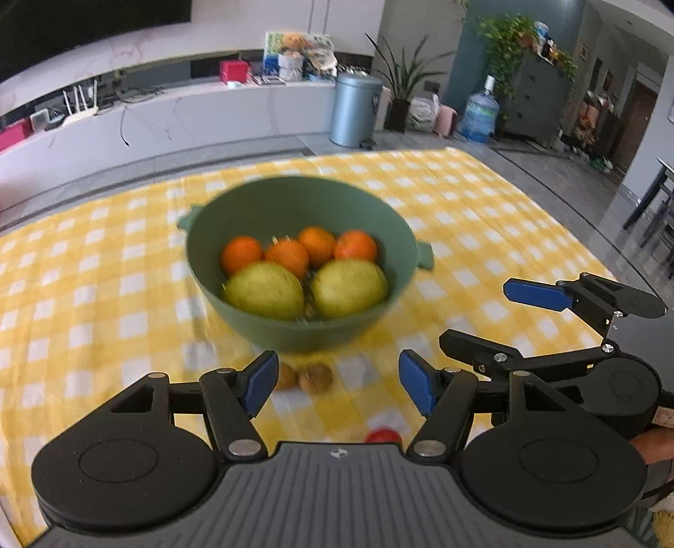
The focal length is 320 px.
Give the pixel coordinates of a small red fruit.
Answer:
(383,436)

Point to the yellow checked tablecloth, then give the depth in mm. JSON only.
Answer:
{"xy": [485, 219], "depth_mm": 478}

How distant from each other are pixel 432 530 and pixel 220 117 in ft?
5.548

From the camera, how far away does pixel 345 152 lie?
1552 millimetres

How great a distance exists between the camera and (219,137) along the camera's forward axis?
1430 mm

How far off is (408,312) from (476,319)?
3.18 inches

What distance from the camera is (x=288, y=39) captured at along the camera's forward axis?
1.360m

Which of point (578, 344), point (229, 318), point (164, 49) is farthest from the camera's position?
point (164, 49)

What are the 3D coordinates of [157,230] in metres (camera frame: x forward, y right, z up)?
(0.347, -0.228, 0.063)

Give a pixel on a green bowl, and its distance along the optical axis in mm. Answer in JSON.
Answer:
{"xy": [379, 224], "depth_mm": 309}

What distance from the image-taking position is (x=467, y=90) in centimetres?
217.7

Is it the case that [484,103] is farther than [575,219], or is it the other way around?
[484,103]

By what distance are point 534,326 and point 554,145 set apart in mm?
3888

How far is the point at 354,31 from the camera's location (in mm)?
1508

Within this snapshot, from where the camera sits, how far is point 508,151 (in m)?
2.250

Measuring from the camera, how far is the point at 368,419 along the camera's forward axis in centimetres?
23.1

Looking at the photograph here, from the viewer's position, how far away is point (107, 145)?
1.110 metres

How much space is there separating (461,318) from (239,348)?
226 millimetres

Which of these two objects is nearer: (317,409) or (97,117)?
(317,409)

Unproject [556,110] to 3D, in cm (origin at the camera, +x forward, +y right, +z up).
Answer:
(246.6, 241.8, 188.5)
